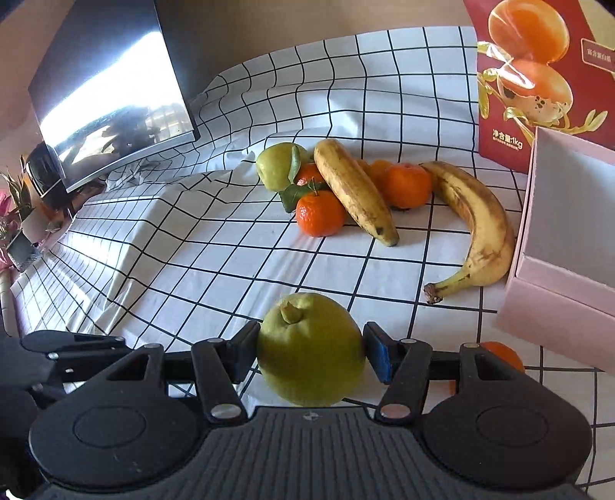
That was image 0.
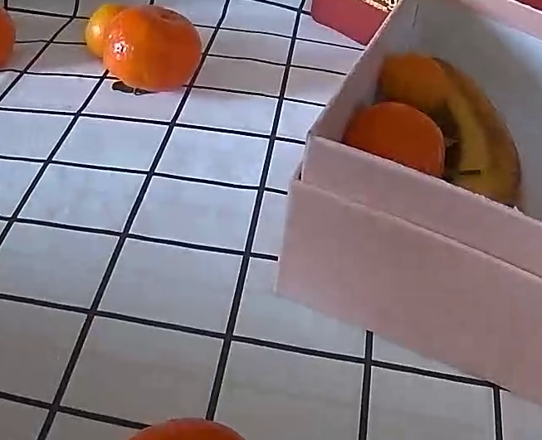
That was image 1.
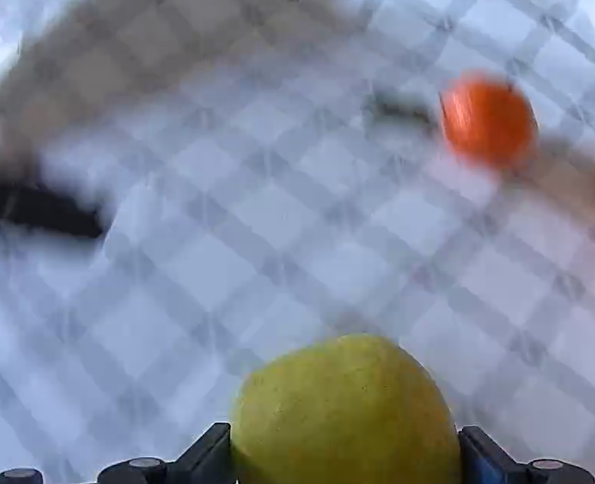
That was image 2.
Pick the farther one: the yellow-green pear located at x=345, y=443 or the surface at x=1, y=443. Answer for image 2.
The surface at x=1, y=443
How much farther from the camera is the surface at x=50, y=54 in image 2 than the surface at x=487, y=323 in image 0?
0.131 m
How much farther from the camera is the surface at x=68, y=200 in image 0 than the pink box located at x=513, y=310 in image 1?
0.537 m
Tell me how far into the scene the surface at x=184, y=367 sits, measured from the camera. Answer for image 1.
0.191 m
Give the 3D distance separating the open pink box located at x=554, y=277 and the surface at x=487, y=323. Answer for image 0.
0.068 m
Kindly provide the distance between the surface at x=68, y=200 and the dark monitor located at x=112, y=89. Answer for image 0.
0.624 m
